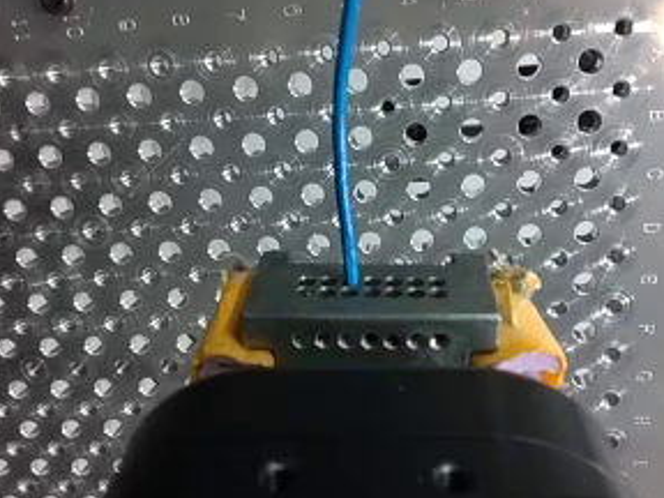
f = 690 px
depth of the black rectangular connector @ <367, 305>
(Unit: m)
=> 0.115 m
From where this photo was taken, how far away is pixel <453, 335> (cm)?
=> 11.2 cm
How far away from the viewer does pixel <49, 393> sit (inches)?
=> 12.2 in
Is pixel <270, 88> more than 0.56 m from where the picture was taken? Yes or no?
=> no
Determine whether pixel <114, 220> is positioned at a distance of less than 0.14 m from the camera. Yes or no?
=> no
